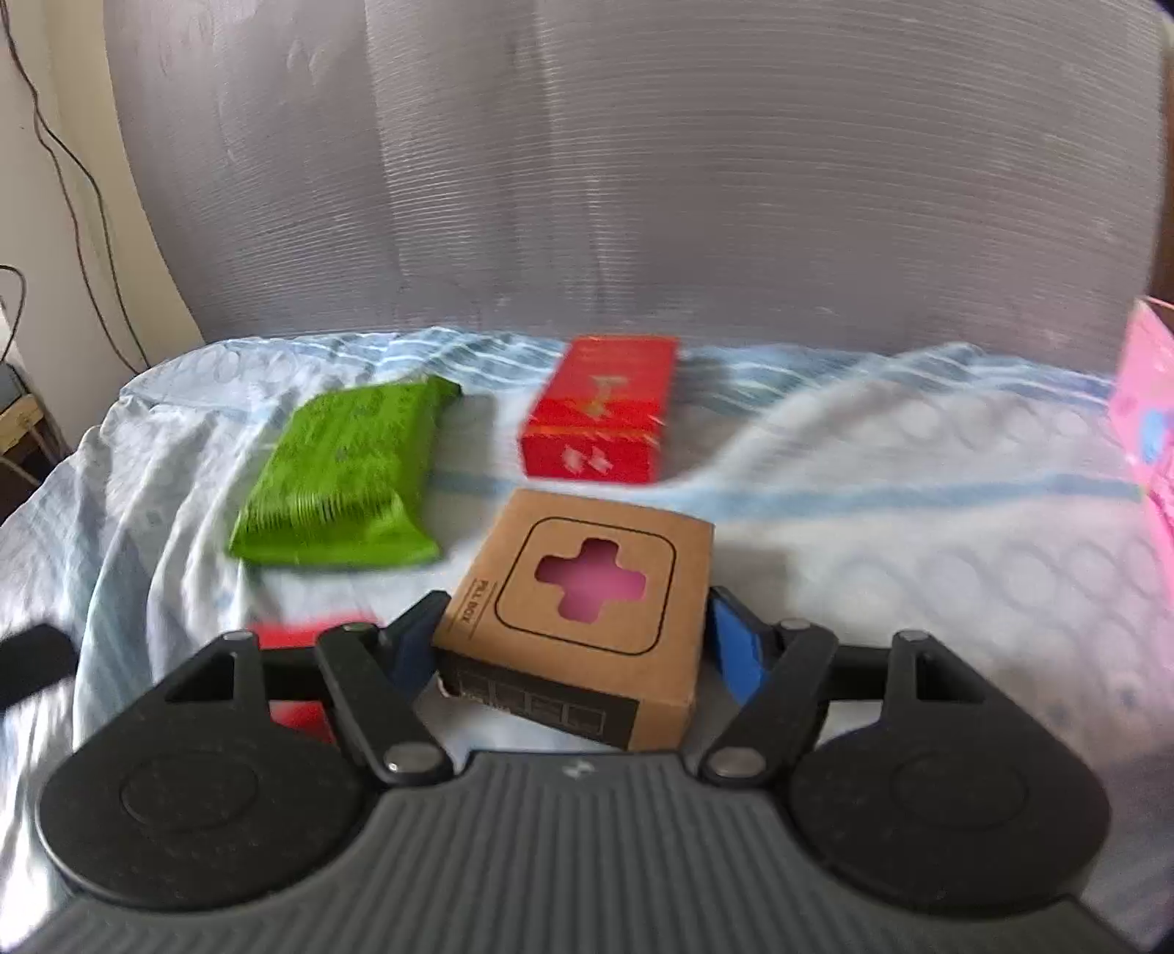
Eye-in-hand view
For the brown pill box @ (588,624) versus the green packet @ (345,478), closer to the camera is the brown pill box.
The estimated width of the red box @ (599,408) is 5.1 centimeters.
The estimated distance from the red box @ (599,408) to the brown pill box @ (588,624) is 10.9 centimeters.
